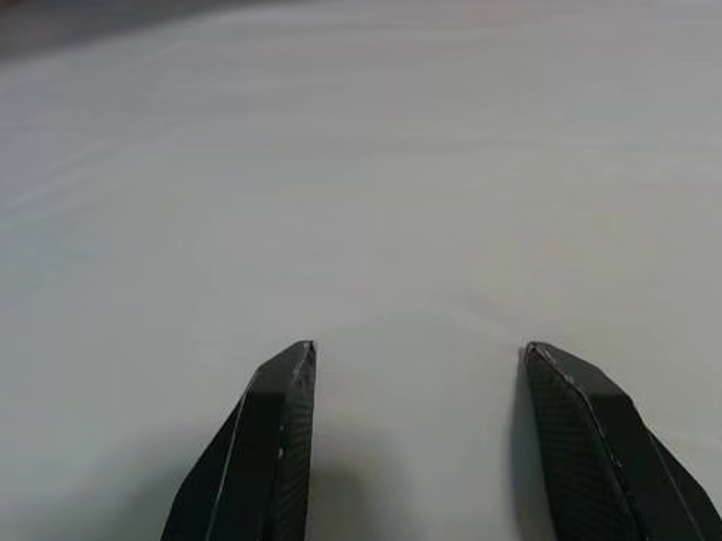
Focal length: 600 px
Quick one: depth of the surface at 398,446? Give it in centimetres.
Approx. 10.3 cm

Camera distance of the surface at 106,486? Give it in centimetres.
Approx. 10.2 cm

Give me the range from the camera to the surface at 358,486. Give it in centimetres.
Approx. 10.0 cm

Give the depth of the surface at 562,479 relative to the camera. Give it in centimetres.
Approx. 8.4 cm

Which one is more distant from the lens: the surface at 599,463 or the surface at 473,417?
The surface at 473,417

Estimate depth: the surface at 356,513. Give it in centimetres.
Approx. 9.8 cm

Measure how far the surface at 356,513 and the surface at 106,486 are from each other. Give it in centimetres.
Approx. 4.3 cm

